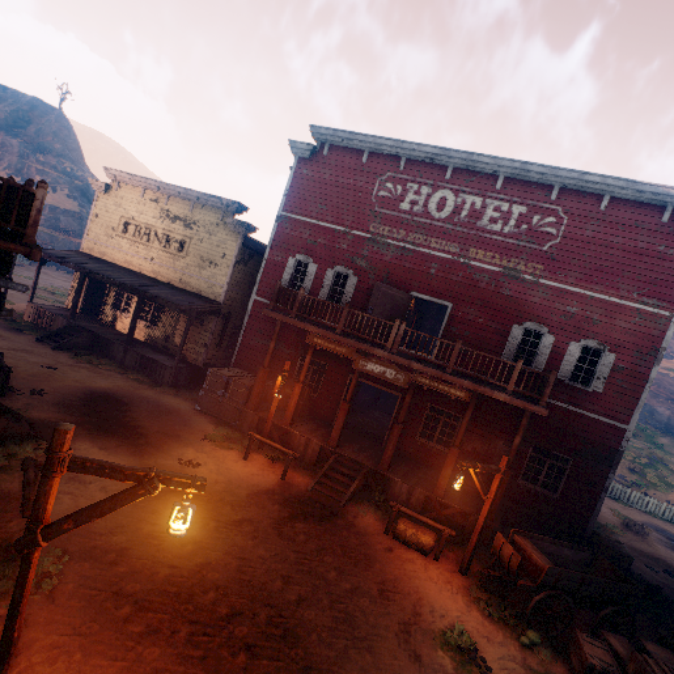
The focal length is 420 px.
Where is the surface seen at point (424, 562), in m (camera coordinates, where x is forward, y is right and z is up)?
(10.67, 2.34, -6.01)

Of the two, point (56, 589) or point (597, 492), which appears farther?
point (597, 492)

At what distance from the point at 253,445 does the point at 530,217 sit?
13084mm

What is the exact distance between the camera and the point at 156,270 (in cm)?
2207

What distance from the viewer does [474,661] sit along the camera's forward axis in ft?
24.7

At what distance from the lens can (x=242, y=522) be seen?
9960 millimetres

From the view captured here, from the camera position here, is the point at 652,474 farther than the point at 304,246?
Yes

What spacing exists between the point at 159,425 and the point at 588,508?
49.2 ft

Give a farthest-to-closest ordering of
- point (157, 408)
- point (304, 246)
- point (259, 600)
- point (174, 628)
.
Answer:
point (304, 246), point (157, 408), point (259, 600), point (174, 628)

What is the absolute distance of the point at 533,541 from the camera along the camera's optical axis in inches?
414

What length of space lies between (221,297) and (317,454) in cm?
950

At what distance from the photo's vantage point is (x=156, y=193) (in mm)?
22507

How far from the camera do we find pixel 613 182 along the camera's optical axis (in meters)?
14.2

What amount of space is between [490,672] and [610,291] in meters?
12.3

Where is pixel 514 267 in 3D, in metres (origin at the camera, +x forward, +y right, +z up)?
(15.44, 6.64, 2.55)

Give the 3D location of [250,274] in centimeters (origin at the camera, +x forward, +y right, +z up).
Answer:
(2161, -430, 310)

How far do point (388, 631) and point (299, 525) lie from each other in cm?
361

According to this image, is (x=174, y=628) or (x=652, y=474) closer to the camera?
(x=174, y=628)

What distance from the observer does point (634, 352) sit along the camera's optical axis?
13.7m

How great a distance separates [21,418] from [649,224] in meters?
20.0

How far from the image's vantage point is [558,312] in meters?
14.7

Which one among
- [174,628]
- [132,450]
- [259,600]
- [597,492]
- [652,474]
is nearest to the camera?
[174,628]

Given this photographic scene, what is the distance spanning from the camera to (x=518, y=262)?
15407 mm
